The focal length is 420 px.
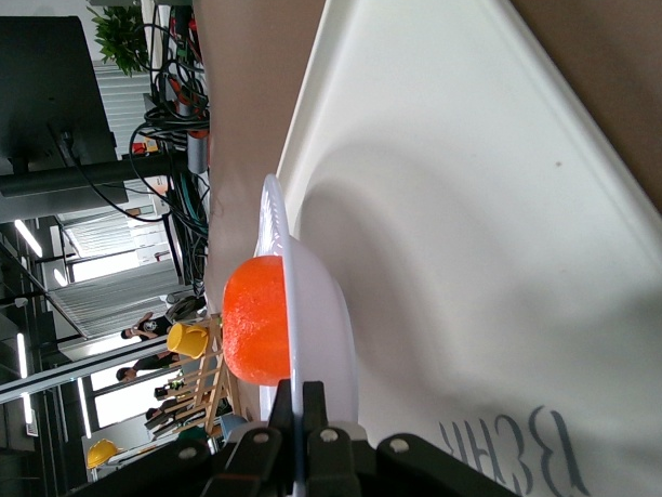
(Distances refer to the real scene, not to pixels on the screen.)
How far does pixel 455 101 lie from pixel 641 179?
0.198 ft

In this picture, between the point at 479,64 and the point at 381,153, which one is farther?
the point at 381,153

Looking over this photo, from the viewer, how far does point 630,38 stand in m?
0.093

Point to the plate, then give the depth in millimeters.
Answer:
[319,325], 161 millimeters

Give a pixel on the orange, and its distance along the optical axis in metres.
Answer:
(255, 318), 0.193 metres

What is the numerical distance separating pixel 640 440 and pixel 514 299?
48 millimetres

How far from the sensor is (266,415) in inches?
12.26

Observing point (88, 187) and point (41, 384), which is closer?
point (88, 187)

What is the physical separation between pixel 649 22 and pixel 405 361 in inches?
6.47

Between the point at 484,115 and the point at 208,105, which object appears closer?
the point at 484,115

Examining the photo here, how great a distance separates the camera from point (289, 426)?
129mm

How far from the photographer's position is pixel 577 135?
0.331 ft

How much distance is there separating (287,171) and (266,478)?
21.9 cm

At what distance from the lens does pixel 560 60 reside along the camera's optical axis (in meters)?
0.108

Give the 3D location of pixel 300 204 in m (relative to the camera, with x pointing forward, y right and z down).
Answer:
(0.295, -0.022, -0.031)

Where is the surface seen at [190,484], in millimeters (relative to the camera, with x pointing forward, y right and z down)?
(104, -35, 59)

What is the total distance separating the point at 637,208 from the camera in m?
0.094

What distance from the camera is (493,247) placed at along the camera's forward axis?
13.8 cm

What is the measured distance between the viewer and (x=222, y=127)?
49.7 cm
